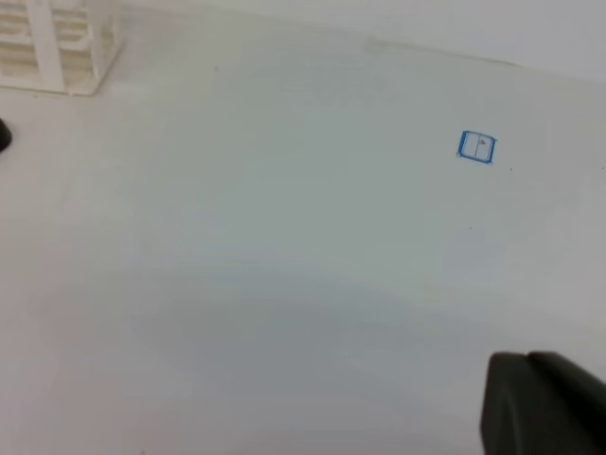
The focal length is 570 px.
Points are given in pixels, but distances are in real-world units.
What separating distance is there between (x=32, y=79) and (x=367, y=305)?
28.7cm

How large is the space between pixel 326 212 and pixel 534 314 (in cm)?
14.0

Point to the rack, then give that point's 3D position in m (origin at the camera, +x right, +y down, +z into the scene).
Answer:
[57, 48], at (-0.159, -0.132, 0.391)

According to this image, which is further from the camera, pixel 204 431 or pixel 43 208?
pixel 43 208

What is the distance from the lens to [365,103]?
471 mm

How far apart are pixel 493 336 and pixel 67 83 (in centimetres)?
33.5

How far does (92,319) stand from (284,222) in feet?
0.43

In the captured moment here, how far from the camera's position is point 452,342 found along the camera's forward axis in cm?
32.0

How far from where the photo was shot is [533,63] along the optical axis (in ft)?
1.84

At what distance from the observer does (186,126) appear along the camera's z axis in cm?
41.5

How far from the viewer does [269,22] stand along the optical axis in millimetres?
541

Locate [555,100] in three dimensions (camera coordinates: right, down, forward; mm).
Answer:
(236, -129, 522)

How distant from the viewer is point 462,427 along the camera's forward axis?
11.28 inches

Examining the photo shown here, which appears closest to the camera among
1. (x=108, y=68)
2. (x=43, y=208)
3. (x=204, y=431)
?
(x=204, y=431)

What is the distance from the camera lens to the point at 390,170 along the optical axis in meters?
0.42

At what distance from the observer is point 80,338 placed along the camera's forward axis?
0.938 feet

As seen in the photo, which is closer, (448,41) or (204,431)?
(204,431)

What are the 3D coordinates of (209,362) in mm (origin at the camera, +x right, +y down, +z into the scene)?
(-41, 59, 288)
